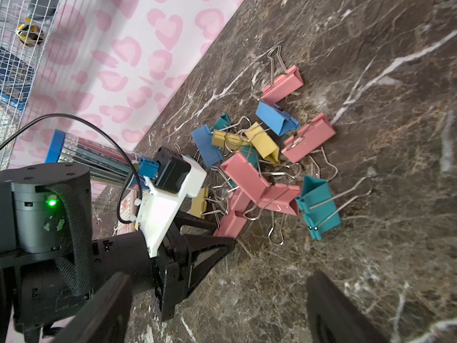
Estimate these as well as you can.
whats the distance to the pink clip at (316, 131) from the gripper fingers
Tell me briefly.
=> 18.1 cm.
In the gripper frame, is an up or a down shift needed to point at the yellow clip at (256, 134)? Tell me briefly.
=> Shift down.
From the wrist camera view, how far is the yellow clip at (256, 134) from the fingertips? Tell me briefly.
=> 20.4 cm, roughly.
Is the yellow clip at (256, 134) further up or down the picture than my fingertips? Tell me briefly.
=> In the picture, the yellow clip at (256, 134) appears further up.
